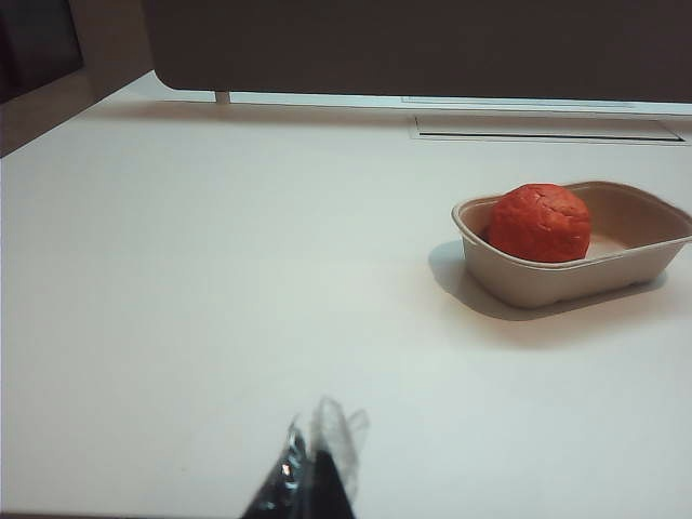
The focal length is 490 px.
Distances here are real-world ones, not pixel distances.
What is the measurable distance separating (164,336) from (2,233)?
9.44 inches

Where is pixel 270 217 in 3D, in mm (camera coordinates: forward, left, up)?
(484, 83, 43)

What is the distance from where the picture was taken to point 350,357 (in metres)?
0.319

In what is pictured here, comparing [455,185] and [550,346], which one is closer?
[550,346]

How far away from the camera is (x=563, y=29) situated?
2.406ft

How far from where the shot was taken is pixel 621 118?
2.572 feet

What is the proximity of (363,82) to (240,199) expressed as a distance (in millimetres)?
381

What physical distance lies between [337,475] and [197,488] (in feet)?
0.225

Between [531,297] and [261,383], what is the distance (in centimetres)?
19.6

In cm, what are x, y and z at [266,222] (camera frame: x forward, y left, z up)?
(47.5, 8.6, 3.8)

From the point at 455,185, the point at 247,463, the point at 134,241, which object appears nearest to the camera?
the point at 247,463

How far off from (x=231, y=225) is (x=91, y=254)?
4.77 inches

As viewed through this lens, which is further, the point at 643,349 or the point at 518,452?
the point at 643,349

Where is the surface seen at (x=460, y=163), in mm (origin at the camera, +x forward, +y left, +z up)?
(611, -131, 121)

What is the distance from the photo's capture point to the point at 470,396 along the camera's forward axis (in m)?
0.292

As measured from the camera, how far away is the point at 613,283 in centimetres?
37.1

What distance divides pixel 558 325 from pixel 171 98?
751 millimetres

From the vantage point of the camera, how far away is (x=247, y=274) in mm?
399

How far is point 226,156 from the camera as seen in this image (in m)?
0.622

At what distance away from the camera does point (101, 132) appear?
0.695 meters

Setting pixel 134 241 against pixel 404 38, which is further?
pixel 404 38

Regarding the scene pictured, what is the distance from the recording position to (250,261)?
41.6cm

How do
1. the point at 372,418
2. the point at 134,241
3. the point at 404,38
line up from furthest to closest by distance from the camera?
1. the point at 404,38
2. the point at 134,241
3. the point at 372,418
